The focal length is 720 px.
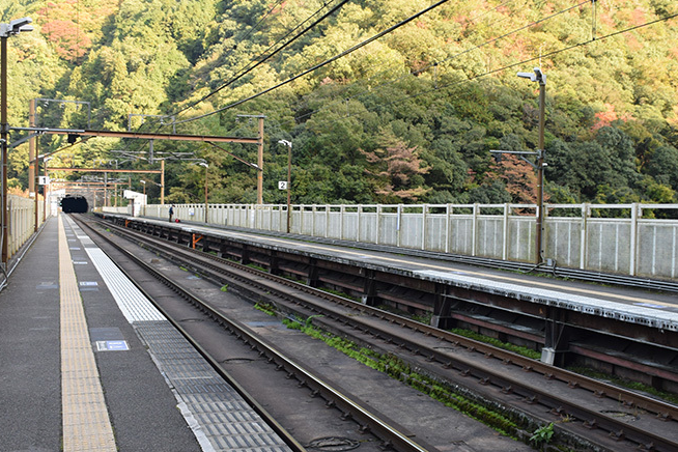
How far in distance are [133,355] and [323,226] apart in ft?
97.9

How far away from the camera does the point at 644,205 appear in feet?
57.3

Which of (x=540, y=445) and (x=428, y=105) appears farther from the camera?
(x=428, y=105)

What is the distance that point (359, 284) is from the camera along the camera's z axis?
68.9ft

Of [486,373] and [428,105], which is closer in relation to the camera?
[486,373]

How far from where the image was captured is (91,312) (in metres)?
16.2

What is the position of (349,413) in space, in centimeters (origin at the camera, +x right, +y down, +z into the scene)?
(14, 226, 872)

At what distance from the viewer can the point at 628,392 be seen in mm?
9099

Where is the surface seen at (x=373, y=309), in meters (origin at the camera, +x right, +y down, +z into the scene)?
(0.84, 1.99, 17.17)

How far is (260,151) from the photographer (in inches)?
1908

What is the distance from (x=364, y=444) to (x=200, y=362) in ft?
14.2

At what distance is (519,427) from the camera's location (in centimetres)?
847

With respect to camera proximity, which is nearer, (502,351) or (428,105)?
(502,351)

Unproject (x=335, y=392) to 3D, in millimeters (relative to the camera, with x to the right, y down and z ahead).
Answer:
(-40, 2116, 9191)

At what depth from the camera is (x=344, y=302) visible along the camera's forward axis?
746 inches

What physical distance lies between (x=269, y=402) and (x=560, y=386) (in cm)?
410

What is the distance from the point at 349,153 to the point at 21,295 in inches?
2054

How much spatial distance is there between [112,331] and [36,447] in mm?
6827

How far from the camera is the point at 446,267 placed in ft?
67.1

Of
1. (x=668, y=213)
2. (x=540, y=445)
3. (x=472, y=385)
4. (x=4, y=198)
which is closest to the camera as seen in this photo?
(x=540, y=445)

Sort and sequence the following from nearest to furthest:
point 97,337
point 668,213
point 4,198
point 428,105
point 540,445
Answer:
1. point 540,445
2. point 97,337
3. point 4,198
4. point 668,213
5. point 428,105

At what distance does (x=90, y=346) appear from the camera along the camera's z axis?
39.8 feet

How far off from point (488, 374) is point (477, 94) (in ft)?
233
